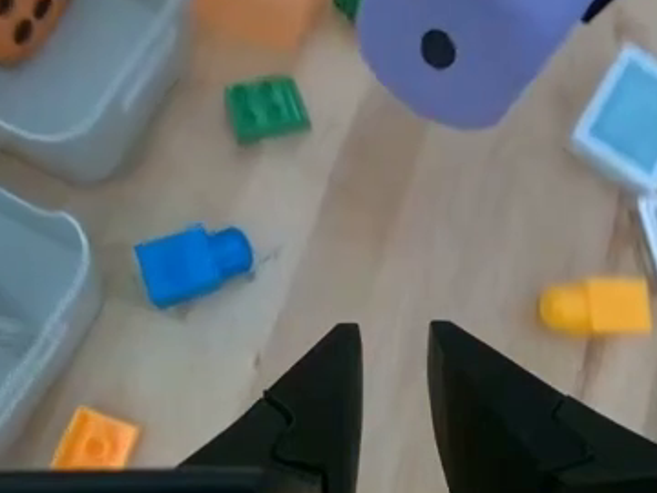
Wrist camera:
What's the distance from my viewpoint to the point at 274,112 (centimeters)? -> ~35.7cm
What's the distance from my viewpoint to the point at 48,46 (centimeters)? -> ~36.3cm
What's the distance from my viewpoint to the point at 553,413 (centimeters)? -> ~6.8cm
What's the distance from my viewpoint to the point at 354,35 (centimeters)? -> ~39.9cm
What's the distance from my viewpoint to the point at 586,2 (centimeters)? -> ~22.0cm
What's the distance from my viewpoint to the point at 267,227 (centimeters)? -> ~35.7cm
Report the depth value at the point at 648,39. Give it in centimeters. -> ~43.4cm
